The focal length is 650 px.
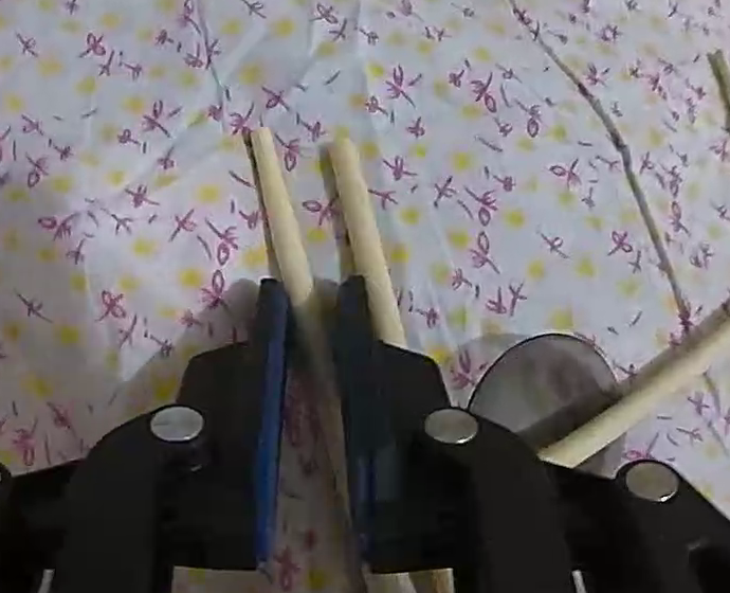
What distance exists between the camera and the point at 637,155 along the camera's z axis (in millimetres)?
152

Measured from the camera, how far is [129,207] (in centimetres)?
12.8

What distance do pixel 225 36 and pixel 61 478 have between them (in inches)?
4.29

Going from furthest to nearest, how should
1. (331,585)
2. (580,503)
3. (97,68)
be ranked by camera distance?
1. (97,68)
2. (331,585)
3. (580,503)

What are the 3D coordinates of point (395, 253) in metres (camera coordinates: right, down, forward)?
(0.006, -0.009, 0.135)

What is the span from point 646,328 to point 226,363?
9.4cm

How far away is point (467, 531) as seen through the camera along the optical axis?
70mm

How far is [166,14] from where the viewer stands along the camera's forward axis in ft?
0.465

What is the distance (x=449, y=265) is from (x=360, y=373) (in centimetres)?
4.7

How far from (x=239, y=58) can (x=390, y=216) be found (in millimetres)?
51

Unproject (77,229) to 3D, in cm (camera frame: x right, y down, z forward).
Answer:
(-5.8, -1.2, 12.4)

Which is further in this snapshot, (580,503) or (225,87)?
(225,87)

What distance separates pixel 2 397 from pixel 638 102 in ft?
0.541

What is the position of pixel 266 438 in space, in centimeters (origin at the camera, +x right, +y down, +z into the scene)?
(-1.2, 1.9, 8.3)

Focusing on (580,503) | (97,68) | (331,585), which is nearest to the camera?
(580,503)

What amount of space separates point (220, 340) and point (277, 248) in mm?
22

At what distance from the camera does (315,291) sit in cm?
12.9

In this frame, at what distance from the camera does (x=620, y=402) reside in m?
0.128

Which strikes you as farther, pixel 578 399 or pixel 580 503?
pixel 578 399

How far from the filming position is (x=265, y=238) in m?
0.131

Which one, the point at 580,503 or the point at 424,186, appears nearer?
the point at 580,503

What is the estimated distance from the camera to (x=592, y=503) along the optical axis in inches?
3.05

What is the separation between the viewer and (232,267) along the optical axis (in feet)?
0.420
